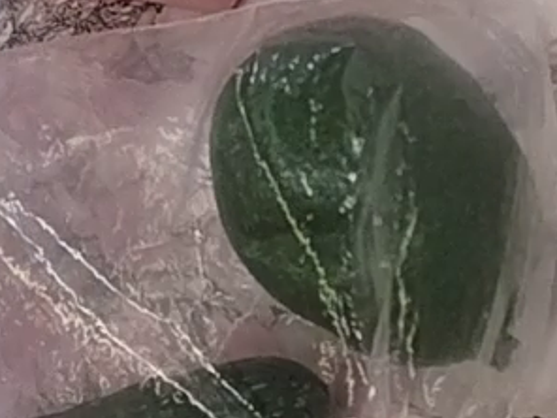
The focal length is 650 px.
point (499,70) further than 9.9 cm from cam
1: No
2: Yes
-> 2
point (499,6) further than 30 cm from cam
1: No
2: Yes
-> 1
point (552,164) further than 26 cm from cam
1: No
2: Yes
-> 1
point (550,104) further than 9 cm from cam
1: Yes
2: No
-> 1
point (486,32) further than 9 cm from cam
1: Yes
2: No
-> 1
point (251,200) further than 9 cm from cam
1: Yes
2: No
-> 1
